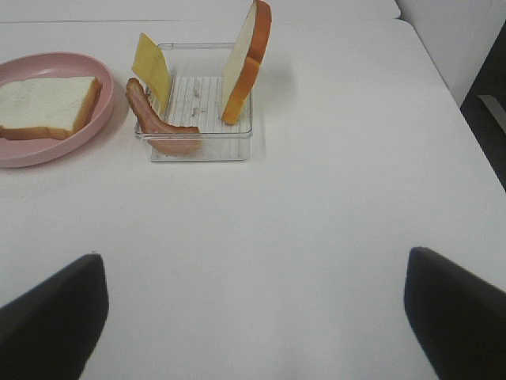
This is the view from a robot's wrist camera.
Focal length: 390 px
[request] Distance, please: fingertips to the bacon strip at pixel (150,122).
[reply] 14.4 inches.
